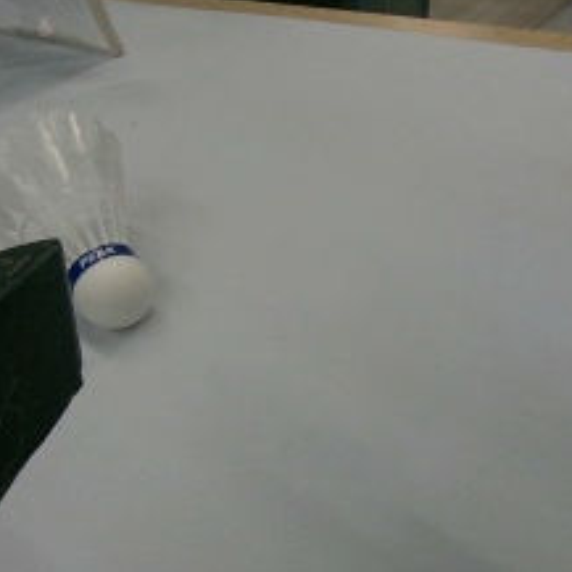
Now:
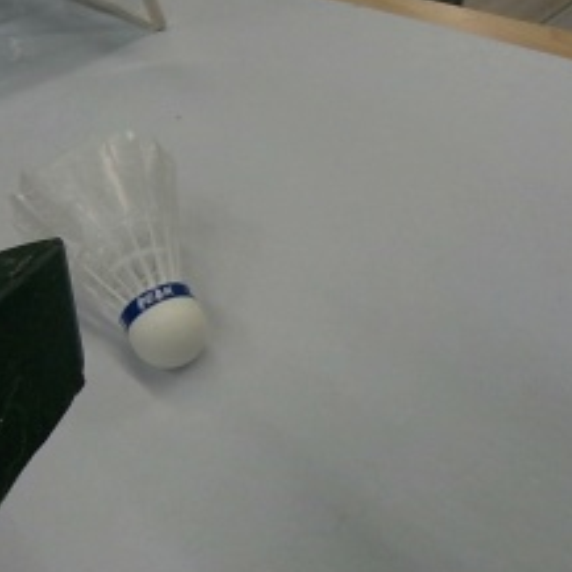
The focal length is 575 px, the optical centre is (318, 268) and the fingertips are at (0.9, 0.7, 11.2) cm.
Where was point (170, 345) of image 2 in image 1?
[115, 305]
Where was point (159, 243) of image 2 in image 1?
[102, 210]
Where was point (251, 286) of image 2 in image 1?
[200, 255]
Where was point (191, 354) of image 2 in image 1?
[136, 314]
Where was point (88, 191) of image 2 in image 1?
[28, 162]
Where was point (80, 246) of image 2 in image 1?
[24, 215]
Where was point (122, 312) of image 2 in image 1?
[66, 274]
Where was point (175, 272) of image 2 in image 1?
[119, 237]
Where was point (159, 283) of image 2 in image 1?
[101, 243]
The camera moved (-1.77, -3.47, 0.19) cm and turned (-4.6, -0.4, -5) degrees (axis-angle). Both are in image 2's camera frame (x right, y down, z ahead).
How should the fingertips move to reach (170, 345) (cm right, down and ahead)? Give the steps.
Match in image 1: (115, 305)
Lens distortion: small
With the camera's turn undone = (115, 305) rotated by (4.6, 0.4, 5) degrees = (119, 241)
Disparity in y = 241 - 345 = -104 px
Pixels from centre = 241 - 268 = -27 px
Depth = (focal length * move down - pixels from centre * move ahead) / disparity = (575 * (-3.47) - (-27) * 0.19) / (-104) = (-1995.25 - (-5.13)) / (-104) = -1990.12 / (-104) = 19.1 cm
Right of the camera = (x - centre x) * depth / focal length = (170 - 318) * 19.1 / 575 = -4.9 cm
Down from the camera = (y - centre y) * depth / focal length = (345 - 268) * 19.1 / 575 = 2.6 cm
Offset = (right, down, depth) - fingertips = (-4.9, 2.6, 19.1) - (0.9, 0.7, 11.2) = (-5.8, 1.9, 7.9) cm
Between the fingers? no
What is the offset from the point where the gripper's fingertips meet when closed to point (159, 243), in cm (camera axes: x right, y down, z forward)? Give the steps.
Match in image 1: (102, 210)
Lens distortion: small
With the camera's turn undone = (102, 210) rotated by (4.6, 0.4, 5) degrees = (112, 144)
Disparity in y = 144 - 243 = -99 px
Pixels from centre = 144 - 268 = -124 px
Depth = (focal length * move down - pixels from centre * move ahead) / disparity = (575 * (-3.47) - (-124) * 0.19) / (-99) = (-1995.25 - (-23.56)) / (-99) = -1971.69 / (-99) = 19.9 cm
Right of the camera = (x - centre x) * depth / focal length = (159 - 318) * 19.9 / 575 = -5.5 cm
Down from the camera = (y - centre y) * depth / focal length = (243 - 268) * 19.9 / 575 = -0.9 cm
Offset = (right, down, depth) - fingertips = (-5.5, -0.9, 19.9) - (0.9, 0.7, 11.2) = (-6.4, -1.6, 8.7) cm
Between the fingers? no
